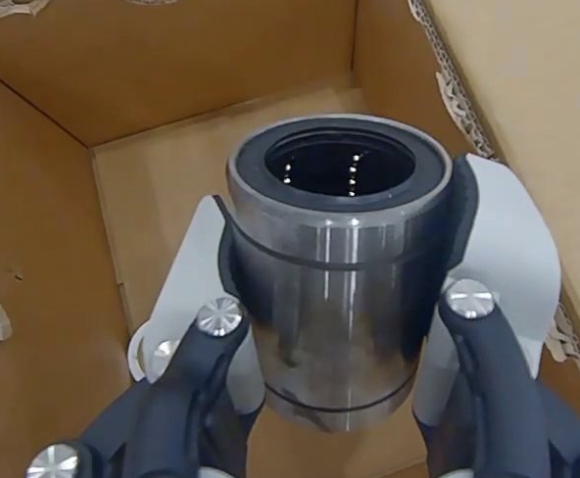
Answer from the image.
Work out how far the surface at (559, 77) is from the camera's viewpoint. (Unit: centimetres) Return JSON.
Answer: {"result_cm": 18.2}
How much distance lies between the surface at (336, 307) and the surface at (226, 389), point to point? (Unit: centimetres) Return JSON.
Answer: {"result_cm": 2.6}
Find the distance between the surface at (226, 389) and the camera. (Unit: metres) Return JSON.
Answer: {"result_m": 0.086}
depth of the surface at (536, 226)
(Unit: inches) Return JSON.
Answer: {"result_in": 3.5}
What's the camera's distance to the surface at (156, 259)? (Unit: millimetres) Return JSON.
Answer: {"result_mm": 354}
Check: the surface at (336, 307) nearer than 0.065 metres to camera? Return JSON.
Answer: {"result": false}
